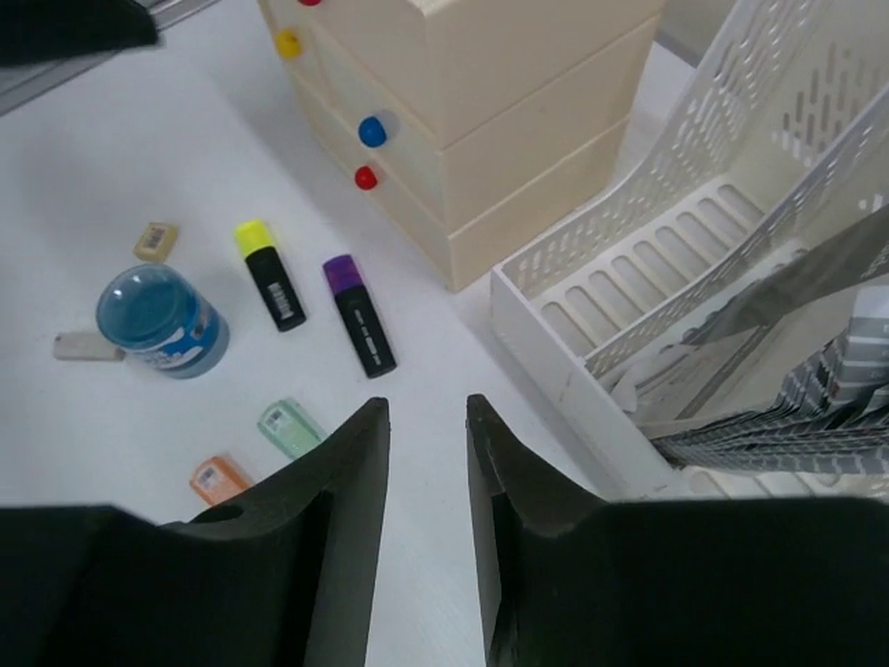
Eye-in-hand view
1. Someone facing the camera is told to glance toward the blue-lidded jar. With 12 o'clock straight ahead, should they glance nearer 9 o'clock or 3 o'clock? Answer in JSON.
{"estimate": "3 o'clock"}
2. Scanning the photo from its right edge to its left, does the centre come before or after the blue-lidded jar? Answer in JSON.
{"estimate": "before"}
